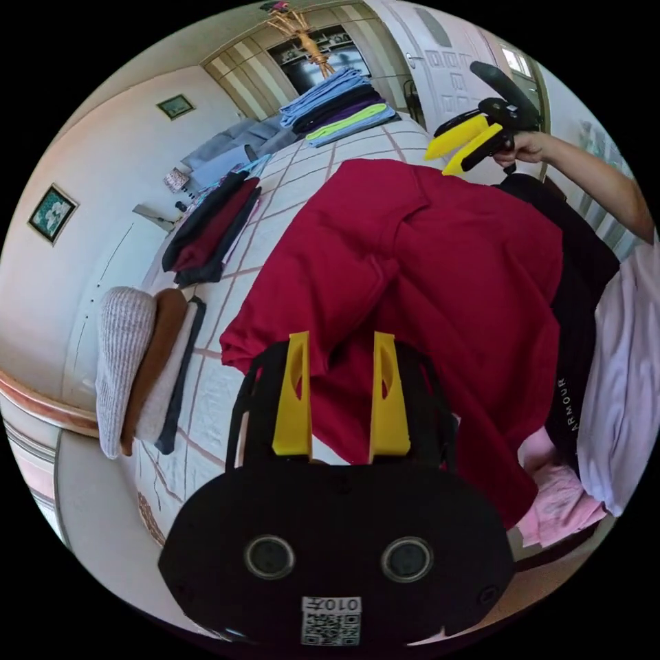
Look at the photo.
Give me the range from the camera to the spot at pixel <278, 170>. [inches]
24.6in

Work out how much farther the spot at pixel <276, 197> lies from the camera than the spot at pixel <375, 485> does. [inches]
17.8in

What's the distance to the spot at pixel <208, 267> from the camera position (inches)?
16.6in

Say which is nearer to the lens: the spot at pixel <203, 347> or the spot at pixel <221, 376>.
the spot at pixel <221, 376>

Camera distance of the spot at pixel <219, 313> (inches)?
15.3in

